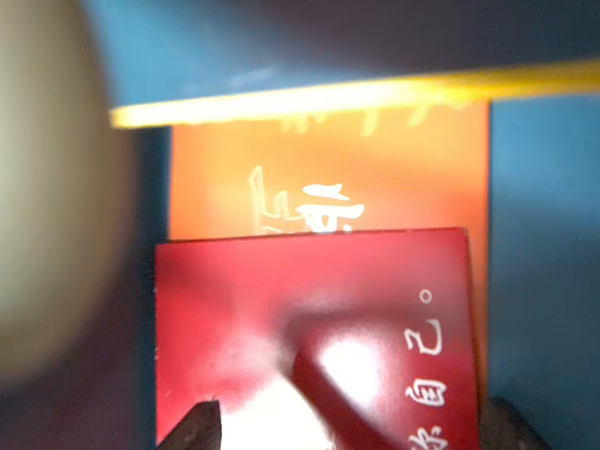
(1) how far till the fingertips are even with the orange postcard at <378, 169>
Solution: 1.3 in.
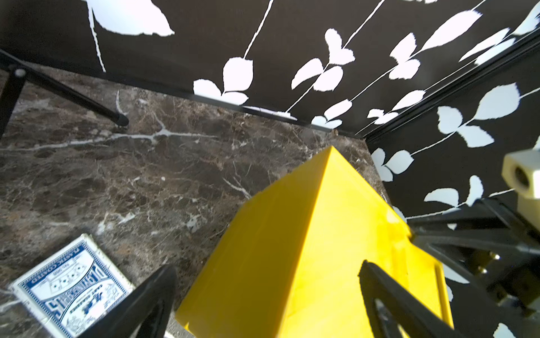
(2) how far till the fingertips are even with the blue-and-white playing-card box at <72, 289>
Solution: 2.5 in.
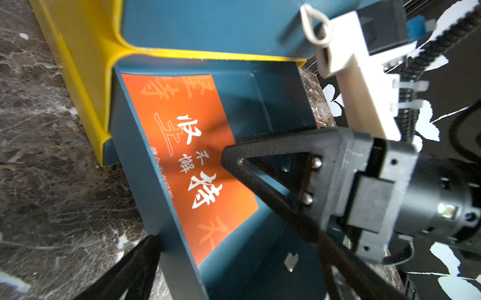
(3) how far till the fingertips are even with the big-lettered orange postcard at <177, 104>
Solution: 3.2 in.
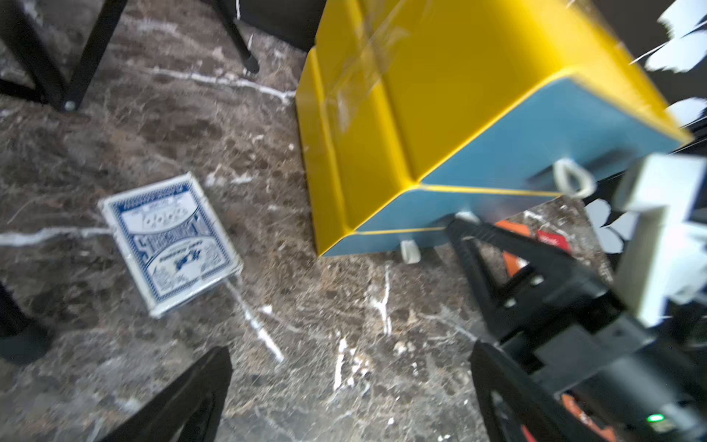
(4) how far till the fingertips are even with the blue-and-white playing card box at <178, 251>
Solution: 3.8 in.
